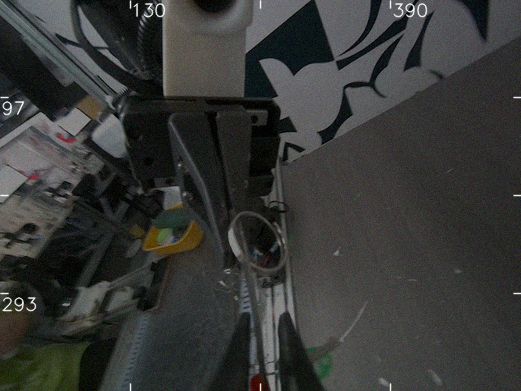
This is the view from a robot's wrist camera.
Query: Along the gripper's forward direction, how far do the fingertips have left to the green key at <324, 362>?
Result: Roughly 133 mm.
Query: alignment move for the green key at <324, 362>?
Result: Right: 95 mm, down: 279 mm.
